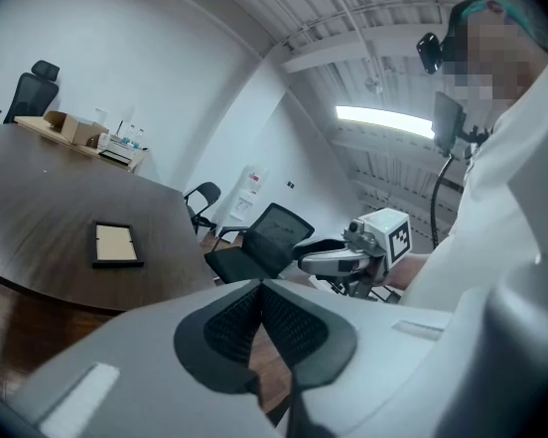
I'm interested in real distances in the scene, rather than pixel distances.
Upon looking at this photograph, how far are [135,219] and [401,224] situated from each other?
0.605 metres

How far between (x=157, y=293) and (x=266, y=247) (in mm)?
983

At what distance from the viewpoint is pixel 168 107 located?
1.079 metres

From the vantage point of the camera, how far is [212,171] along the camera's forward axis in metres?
1.599

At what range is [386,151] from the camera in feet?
6.845

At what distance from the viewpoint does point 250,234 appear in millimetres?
1230

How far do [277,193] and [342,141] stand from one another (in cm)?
160.6

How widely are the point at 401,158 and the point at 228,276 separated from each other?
292.6cm

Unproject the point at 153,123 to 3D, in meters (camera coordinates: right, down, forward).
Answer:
(-1.195, -0.943, 1.067)

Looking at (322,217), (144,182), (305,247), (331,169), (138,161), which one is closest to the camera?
(305,247)

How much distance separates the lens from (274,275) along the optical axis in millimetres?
1137

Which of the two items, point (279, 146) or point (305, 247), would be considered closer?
point (305, 247)

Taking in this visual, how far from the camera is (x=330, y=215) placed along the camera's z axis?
4.313 m

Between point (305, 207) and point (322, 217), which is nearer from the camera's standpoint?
point (305, 207)

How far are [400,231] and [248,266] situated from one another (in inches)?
41.65

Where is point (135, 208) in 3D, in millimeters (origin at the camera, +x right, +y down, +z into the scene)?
(-441, -30, 371)

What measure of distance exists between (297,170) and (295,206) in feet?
2.603

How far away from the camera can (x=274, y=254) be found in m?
1.160

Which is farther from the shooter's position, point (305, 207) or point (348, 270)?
point (305, 207)

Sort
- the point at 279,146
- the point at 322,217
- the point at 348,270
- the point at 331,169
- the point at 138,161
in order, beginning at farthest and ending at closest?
the point at 322,217 → the point at 331,169 → the point at 279,146 → the point at 138,161 → the point at 348,270

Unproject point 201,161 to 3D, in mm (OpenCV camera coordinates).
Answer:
(-785, -620, 1446)

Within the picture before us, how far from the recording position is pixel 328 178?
11.315 feet

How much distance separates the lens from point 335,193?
13.083ft
